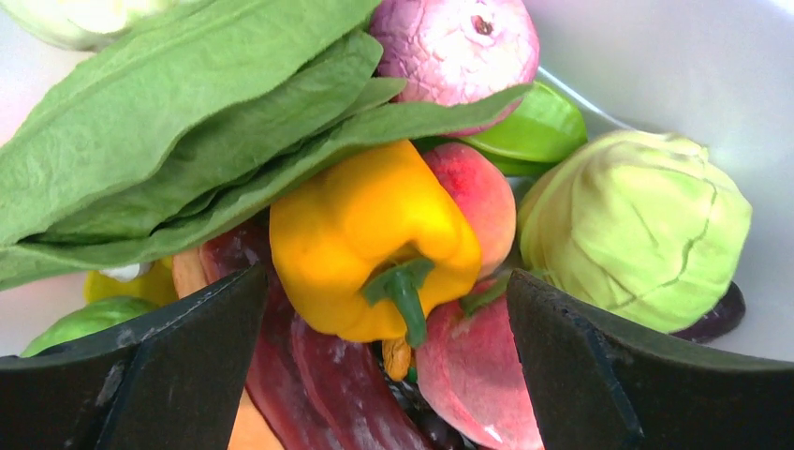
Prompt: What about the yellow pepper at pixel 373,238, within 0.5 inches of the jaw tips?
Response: nope

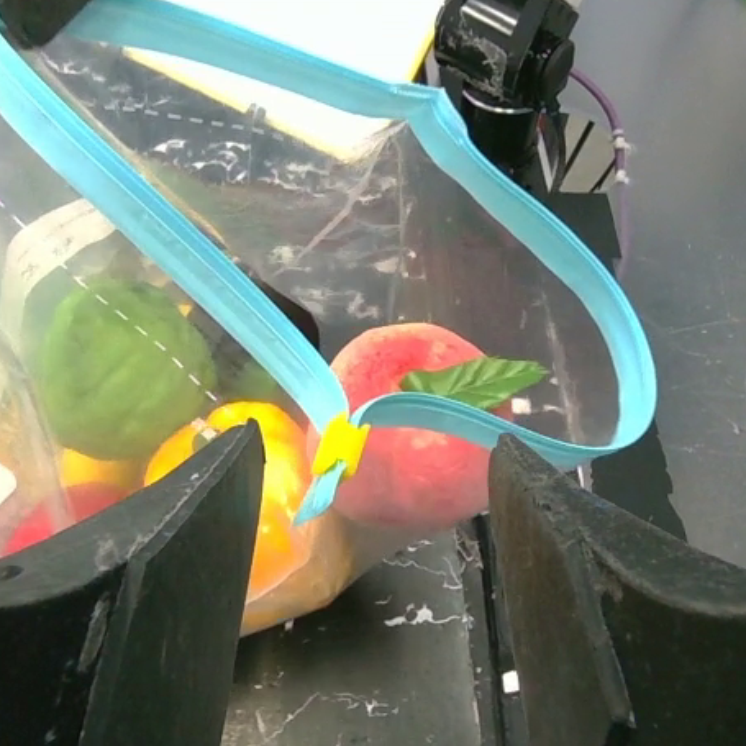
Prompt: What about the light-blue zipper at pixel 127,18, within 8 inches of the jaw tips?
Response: yep

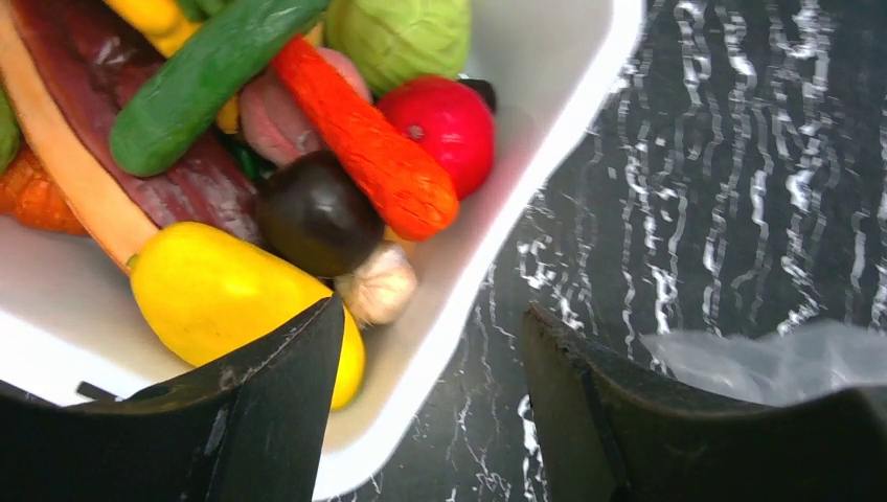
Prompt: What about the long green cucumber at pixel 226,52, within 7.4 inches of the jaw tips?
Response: yep

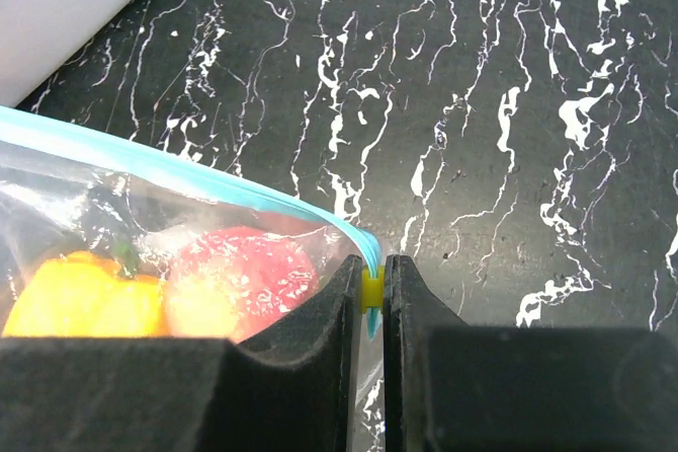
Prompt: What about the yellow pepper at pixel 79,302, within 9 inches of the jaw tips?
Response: yep

